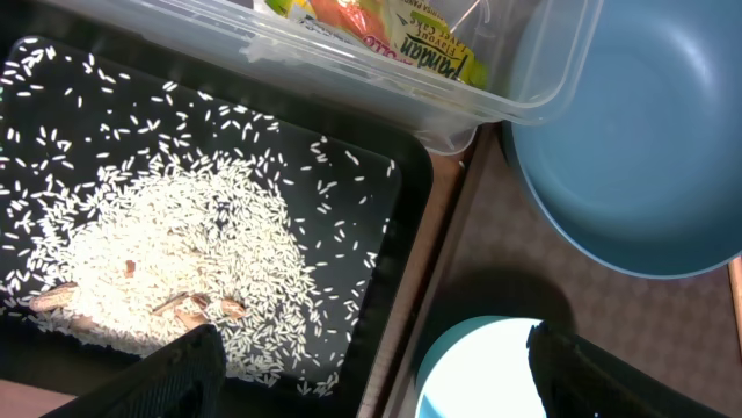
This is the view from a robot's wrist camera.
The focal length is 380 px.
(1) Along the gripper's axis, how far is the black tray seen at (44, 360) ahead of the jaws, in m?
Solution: 0.084 metres
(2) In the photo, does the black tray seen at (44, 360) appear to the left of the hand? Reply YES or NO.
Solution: YES
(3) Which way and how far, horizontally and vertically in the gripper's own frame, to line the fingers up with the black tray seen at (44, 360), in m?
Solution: left: 0.190 metres, then down: 0.101 metres
